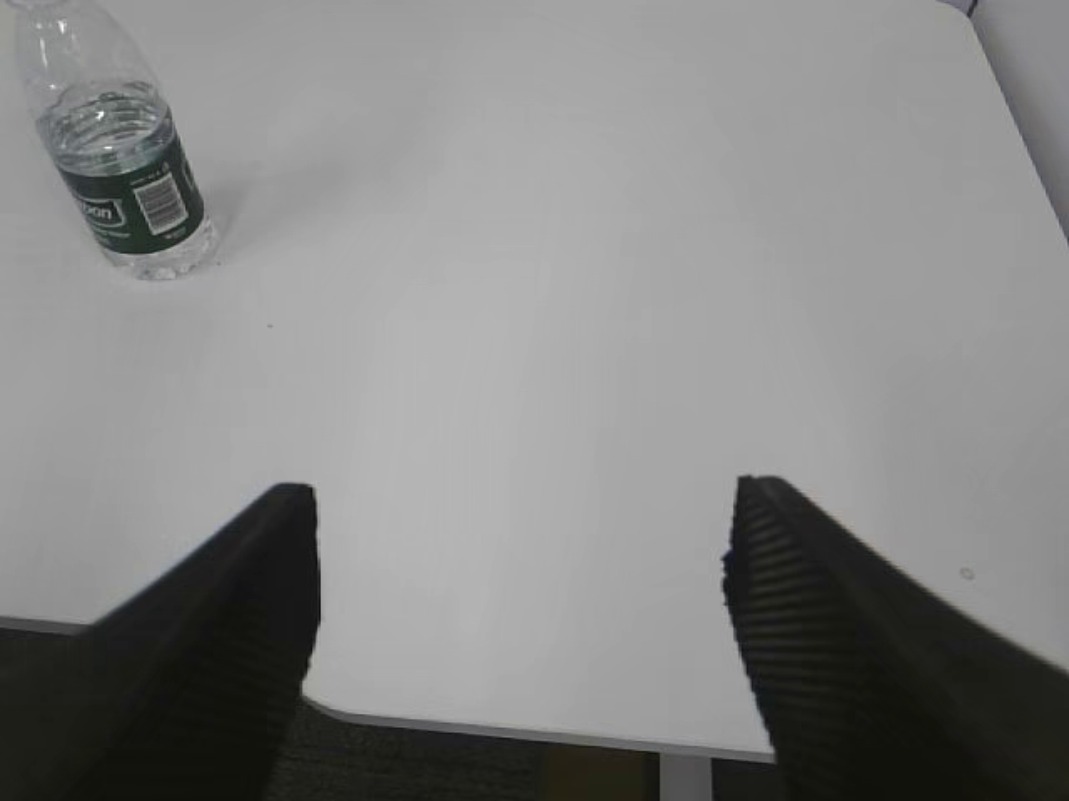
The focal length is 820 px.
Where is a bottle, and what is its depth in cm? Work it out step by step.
Pixel: (121, 161)
Endpoints: (50, 159), (166, 101)
Span in pixels = √((166 − 50)² + (159 − 101)²) = 130 px
True span ≈ 5.8 cm
Distance = focal length × true span ÷ span in pixels = 820 × 5.8 ÷ 130 = 36.6 cm
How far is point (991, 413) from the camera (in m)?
0.427
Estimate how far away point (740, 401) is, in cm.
42.0
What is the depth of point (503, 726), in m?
0.323
